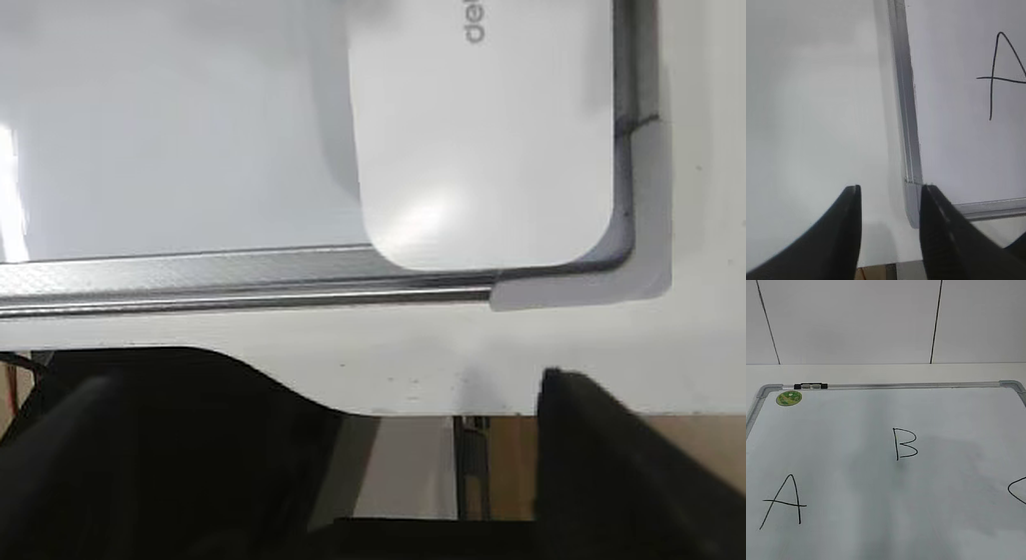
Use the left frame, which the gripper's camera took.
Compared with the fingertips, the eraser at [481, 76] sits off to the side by 4 centimeters right.
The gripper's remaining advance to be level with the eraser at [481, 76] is 9 centimeters.
